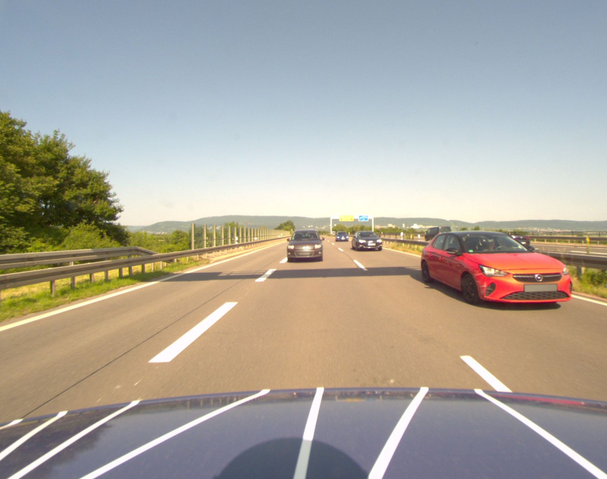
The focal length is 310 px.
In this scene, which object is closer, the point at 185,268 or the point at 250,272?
the point at 250,272

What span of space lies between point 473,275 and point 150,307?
7635 millimetres

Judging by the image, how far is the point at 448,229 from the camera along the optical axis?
35.4m

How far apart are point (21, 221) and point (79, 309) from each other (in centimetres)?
1082

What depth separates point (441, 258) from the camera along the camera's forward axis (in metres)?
7.68

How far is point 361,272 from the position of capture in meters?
11.8

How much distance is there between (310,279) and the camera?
10682 mm

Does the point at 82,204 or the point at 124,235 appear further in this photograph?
the point at 124,235

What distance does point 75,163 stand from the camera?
70.8 feet

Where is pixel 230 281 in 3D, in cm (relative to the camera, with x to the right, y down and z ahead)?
(-248, 147, 1089)

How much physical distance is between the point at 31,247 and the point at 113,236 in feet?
33.3

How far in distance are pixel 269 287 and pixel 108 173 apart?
19.5m

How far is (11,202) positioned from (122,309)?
1031cm

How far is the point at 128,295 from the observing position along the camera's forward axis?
9.13 metres

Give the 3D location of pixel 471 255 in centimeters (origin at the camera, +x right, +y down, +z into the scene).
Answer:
(434, 41, 765)

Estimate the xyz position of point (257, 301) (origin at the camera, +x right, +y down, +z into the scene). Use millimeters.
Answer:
(-1082, 1498, 7637)

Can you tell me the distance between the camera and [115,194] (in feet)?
77.9

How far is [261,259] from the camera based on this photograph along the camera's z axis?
19.4 meters

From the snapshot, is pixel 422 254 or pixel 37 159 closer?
pixel 422 254

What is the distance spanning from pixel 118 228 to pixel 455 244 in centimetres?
2264

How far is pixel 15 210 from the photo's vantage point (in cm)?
1333

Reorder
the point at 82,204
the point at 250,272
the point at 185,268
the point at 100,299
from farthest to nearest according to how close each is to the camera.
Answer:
the point at 82,204 → the point at 185,268 → the point at 250,272 → the point at 100,299

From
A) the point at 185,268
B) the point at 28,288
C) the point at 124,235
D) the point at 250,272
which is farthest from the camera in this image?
the point at 124,235
